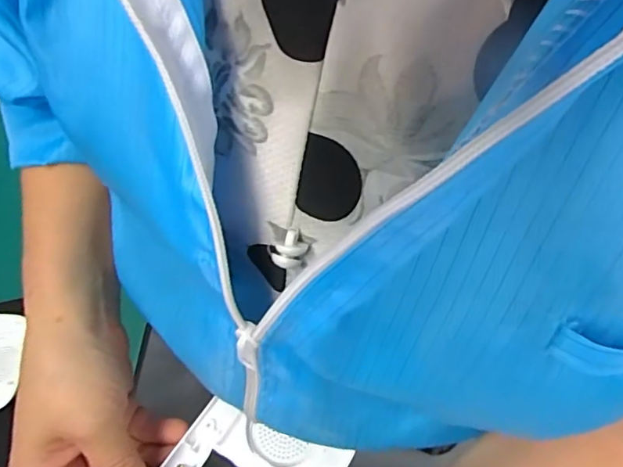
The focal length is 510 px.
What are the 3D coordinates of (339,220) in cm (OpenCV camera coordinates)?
(1.0, -0.5, 18.2)

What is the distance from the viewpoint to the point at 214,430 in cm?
35.6

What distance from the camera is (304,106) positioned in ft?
0.529

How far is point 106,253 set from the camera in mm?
357

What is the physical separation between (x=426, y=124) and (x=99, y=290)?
0.271 m

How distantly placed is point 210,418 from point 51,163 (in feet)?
0.658

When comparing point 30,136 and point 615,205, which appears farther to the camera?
point 30,136

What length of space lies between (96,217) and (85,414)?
121 mm

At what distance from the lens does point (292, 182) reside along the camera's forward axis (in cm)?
18.2

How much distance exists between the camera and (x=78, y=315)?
1.076 ft

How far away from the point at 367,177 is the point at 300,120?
29mm

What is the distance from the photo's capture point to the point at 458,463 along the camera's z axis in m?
0.297

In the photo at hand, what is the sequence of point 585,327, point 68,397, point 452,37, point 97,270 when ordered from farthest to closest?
point 97,270, point 68,397, point 585,327, point 452,37

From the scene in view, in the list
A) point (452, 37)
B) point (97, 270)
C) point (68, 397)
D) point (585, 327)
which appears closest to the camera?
point (452, 37)

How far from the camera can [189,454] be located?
35.1cm

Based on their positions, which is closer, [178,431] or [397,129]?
[397,129]

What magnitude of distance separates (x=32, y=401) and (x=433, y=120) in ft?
0.945

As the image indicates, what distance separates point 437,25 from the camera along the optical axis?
0.134 m

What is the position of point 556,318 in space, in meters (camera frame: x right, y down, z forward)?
(0.079, 0.027, 0.164)

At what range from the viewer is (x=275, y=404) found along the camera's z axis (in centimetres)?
28.2

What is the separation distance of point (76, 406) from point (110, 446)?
0.100ft

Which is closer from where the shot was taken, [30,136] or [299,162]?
[299,162]

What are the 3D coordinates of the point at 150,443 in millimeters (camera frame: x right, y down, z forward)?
(-106, 138, 364)
